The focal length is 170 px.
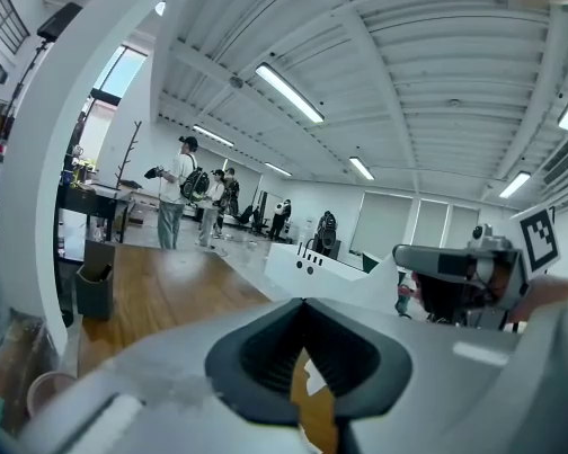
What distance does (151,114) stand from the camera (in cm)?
332.8

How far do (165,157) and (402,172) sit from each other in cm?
640.6

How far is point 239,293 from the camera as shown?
641 millimetres

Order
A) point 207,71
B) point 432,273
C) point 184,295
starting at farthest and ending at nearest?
point 207,71 > point 184,295 > point 432,273

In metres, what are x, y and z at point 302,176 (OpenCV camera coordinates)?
(0.528, -1.458, 4.715)

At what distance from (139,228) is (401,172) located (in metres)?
5.864

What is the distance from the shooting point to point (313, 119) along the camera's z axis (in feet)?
6.994

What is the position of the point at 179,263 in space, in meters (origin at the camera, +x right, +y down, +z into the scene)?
(-0.467, 0.167, 0.707)

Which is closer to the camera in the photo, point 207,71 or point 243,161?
point 207,71

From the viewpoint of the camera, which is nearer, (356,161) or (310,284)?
(310,284)

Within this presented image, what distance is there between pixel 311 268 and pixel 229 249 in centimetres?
203.4

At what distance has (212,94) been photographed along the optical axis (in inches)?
101.80

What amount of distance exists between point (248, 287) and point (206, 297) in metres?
0.204

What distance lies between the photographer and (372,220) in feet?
14.287

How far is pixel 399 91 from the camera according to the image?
1385 millimetres

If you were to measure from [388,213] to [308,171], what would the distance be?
2.567m

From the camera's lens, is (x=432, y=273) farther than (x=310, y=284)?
No

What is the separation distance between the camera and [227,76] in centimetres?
187.3

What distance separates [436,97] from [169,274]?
281.0cm

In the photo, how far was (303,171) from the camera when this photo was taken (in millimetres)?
4726

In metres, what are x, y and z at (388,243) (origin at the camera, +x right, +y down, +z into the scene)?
(2.766, 0.496, 4.082)

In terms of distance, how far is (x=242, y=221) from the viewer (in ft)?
16.008

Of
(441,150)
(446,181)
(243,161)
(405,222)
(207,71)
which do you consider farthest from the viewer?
(243,161)
